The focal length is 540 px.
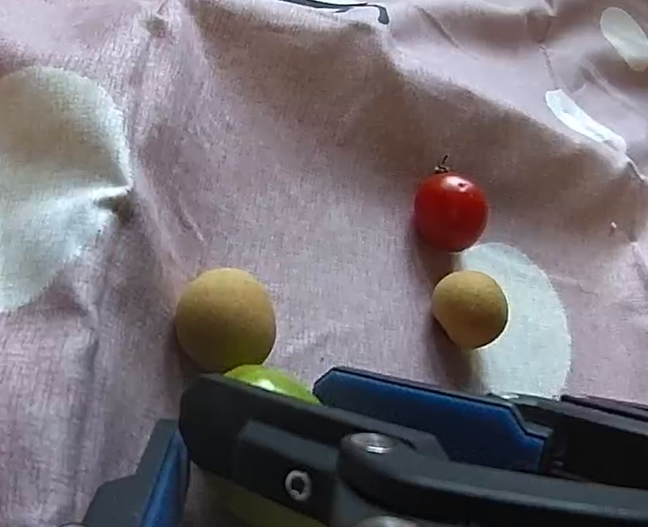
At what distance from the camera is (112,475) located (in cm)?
10.5

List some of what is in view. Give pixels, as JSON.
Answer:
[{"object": "green fruit", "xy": [267, 383]}]

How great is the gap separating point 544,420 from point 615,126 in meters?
0.318

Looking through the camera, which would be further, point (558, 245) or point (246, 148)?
point (558, 245)

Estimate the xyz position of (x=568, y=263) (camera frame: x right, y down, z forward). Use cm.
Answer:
(11.6, -0.2, 23.8)

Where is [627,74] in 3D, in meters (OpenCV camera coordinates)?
(0.270, -0.170, 0.406)

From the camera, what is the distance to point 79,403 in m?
0.097

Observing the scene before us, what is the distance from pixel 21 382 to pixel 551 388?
0.605 ft

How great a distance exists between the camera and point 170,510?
0.093 m

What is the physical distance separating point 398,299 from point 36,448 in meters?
0.128

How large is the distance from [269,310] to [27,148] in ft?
0.257

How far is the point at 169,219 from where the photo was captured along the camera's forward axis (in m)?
0.146

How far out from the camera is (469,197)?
0.194 m

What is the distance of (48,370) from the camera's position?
0.097 m

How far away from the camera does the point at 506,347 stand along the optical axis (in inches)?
7.80

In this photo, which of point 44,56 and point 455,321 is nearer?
point 44,56

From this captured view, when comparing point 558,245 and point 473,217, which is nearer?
point 473,217

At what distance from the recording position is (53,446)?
0.089m
